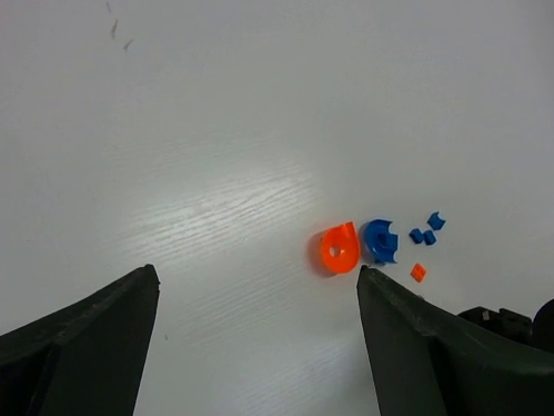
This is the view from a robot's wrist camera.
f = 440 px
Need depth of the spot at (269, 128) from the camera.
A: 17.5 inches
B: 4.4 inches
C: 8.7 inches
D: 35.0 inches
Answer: A
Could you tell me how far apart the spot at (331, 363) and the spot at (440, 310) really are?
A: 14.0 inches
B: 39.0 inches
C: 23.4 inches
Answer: A
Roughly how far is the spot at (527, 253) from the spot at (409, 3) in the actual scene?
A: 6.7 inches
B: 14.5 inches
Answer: B
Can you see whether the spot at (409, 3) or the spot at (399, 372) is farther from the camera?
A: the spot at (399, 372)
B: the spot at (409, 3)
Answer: B
